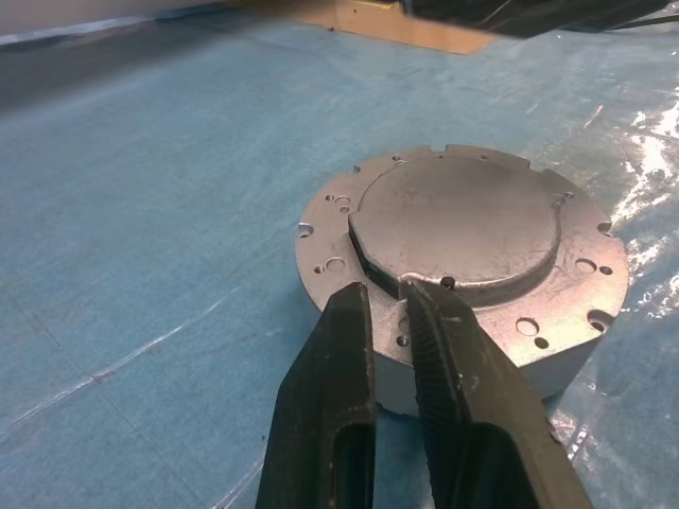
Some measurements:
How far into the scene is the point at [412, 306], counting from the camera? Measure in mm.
It's 101 mm away.
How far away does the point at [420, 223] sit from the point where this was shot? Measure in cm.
Roughly 12.3 cm from the viewpoint.
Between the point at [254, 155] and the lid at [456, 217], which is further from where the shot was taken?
That would be the point at [254, 155].
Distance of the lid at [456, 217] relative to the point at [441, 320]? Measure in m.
About 0.050 m apart.
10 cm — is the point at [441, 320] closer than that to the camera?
yes
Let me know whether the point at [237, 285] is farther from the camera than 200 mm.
no
